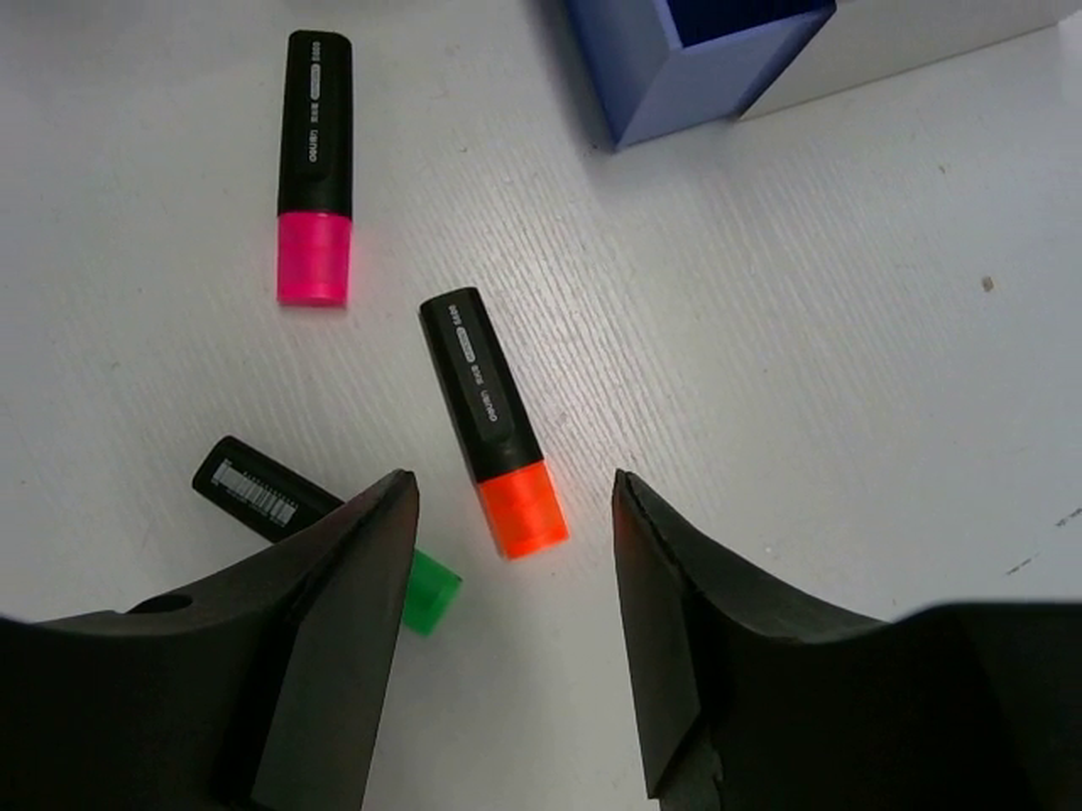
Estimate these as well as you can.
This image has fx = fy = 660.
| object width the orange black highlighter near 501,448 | 3 cm. |
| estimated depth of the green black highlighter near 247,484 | 24 cm. |
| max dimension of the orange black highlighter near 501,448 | 10 cm. |
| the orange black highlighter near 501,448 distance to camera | 25 cm. |
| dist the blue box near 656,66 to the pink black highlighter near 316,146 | 13 cm. |
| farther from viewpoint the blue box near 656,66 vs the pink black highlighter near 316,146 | The pink black highlighter. |
